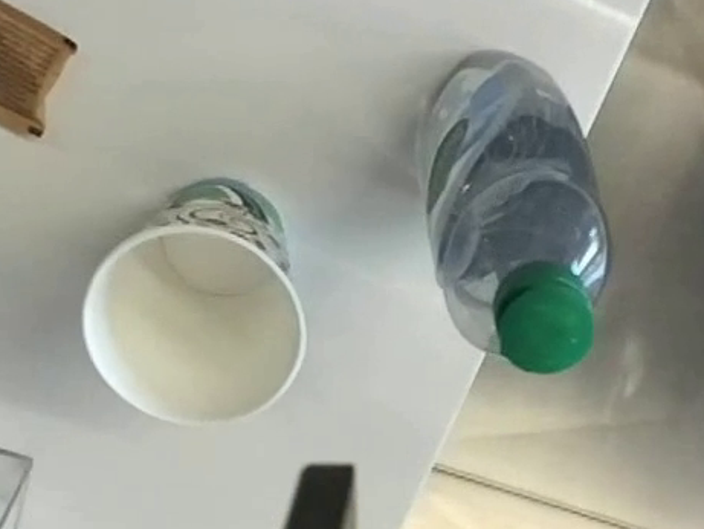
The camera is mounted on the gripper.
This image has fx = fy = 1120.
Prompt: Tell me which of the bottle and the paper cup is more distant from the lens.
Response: paper cup

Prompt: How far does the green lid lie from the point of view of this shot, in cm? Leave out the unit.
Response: 34

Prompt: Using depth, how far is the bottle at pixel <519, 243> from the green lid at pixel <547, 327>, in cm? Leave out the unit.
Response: 4

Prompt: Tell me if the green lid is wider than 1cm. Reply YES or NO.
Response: YES.

